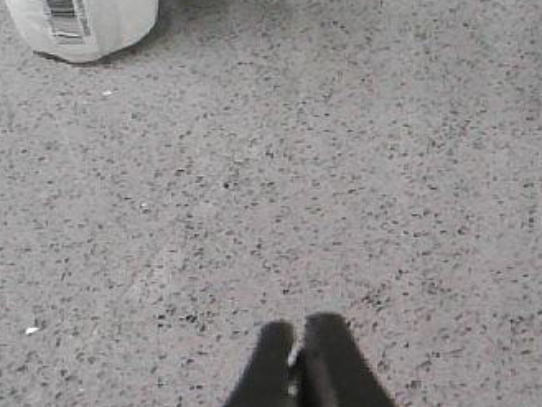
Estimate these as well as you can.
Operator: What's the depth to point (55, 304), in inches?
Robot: 11.6 inches from the camera.
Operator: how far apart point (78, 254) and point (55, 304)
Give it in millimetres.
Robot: Roughly 23 millimetres.
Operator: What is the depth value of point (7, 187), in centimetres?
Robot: Around 34.1 centimetres.
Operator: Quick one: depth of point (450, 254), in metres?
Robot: Roughly 0.294 metres.
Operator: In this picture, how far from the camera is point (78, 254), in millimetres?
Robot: That's 311 millimetres.
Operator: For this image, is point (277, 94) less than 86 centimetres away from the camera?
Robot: Yes
